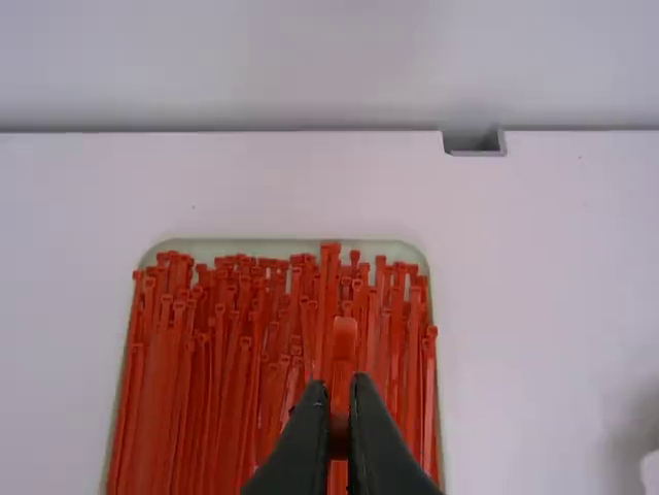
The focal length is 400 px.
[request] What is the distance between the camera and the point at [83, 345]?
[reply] 341 mm
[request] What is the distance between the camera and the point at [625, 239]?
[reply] 385 mm
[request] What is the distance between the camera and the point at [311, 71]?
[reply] 373 mm
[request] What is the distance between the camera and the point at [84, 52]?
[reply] 348 mm
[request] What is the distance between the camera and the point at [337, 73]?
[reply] 375 mm
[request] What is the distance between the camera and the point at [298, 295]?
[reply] 354 mm
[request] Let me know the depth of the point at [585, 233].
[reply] 386 mm
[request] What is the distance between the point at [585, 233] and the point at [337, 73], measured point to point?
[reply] 283 mm
